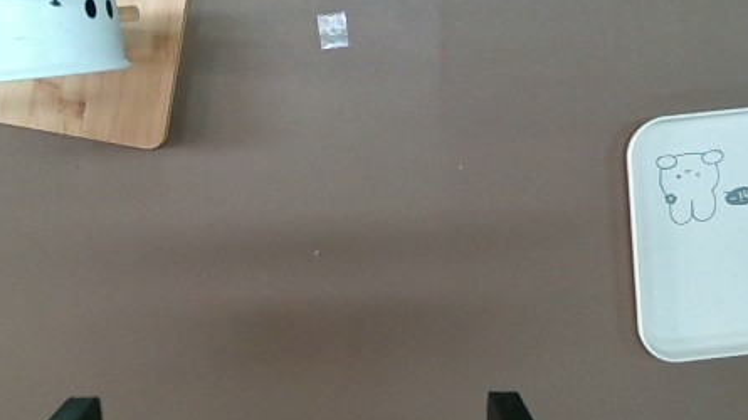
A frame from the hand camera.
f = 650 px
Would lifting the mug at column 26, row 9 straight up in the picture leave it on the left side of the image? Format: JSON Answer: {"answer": "yes"}
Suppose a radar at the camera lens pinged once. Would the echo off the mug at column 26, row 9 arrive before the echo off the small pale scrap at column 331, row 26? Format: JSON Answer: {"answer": "yes"}
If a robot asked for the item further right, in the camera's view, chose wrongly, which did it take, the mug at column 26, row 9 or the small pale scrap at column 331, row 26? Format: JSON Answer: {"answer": "the mug"}
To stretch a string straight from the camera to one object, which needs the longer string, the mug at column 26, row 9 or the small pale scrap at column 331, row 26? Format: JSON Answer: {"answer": "the small pale scrap"}
